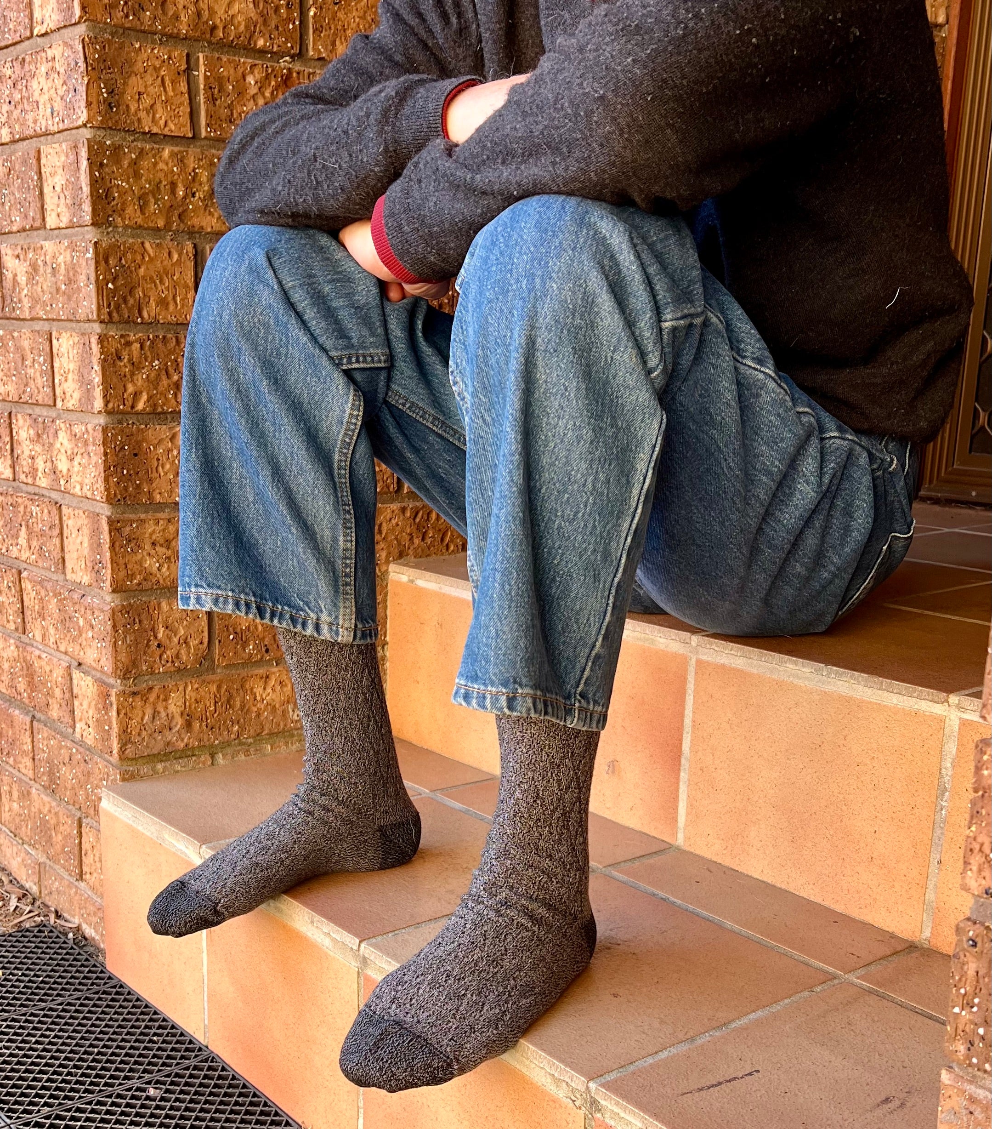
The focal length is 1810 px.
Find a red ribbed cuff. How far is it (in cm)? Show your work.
Pixel: (387, 248)
Endpoints: (372, 209), (404, 281)
Size in pixels = sqrt((404 - 372)^2 + (281 - 209)^2) = 79 px
True size: about 6.4 cm
Distance = focal length * true size / size in pixels = 1810 * 6.4 / 79 = 146.6 cm
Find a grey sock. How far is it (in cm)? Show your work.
Pixel: (493, 927)
Endpoints: (409, 1086), (595, 734)
Size in pixels = sqrt((595 - 409)^2 + (1086 - 734)^2) = 398 px
True size: about 29.5 cm
Distance = focal length * true size / size in pixels = 1810 * 29.5 / 398 = 134.2 cm
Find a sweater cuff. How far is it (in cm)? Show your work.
Pixel: (427, 112)
Endpoints: (401, 146), (463, 75)
Size in pixels = sqrt((463 - 401)^2 + (146 - 75)^2) = 94 px
True size: about 7.4 cm
Distance = focal length * true size / size in pixels = 1810 * 7.4 / 94 = 142.5 cm
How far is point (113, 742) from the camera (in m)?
1.90
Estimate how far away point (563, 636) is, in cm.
130.0
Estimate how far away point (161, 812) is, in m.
1.82
